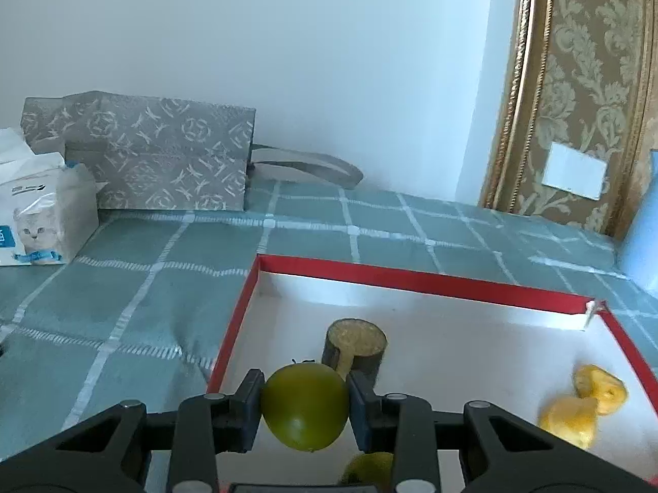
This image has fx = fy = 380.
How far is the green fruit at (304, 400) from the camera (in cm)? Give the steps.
Actual size ~ 3.2 cm
Endpoints: (304, 362), (304, 451)
Size in pixels = 451 - 362 = 89 px
Depth = focal length * actual size / size in pixels = 380 * 3.2 / 89 = 13.7 cm
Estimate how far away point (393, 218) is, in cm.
47.6
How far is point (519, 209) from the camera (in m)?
0.66
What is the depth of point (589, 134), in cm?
57.6
